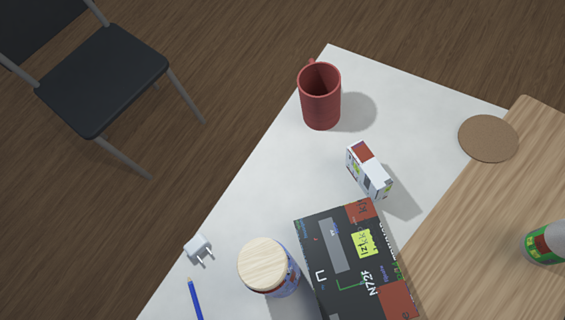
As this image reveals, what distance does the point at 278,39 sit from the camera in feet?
6.285

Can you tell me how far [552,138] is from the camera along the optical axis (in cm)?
54.9

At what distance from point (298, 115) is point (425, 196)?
0.851ft

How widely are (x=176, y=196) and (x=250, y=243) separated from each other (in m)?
1.297

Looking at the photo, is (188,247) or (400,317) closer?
(400,317)

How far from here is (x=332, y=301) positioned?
0.466 m

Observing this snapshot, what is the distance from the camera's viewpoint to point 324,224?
51.0cm

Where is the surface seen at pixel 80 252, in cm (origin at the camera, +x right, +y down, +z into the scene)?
(-92.3, 42.2, 156.5)

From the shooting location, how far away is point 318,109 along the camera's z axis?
1.802ft

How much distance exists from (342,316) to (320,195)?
186 mm

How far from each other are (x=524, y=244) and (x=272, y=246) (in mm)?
360

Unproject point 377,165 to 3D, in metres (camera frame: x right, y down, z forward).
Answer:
(0.138, 0.007, 0.497)

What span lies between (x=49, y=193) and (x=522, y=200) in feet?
6.403

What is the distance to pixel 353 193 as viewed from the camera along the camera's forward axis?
1.836 ft

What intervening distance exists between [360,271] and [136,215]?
1.380 m

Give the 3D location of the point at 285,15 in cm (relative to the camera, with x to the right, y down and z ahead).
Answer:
(1.7, -84.1, 198.4)

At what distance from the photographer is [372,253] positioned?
484 mm

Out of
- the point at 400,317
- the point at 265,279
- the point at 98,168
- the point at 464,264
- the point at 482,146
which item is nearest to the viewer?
the point at 265,279

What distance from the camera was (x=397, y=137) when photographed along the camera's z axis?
589mm

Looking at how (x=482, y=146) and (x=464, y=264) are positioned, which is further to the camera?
(x=482, y=146)

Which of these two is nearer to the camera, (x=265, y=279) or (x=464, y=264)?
(x=265, y=279)

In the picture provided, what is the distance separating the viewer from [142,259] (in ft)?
4.949

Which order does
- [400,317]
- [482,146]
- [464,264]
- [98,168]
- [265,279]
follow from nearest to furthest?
[265,279], [400,317], [464,264], [482,146], [98,168]
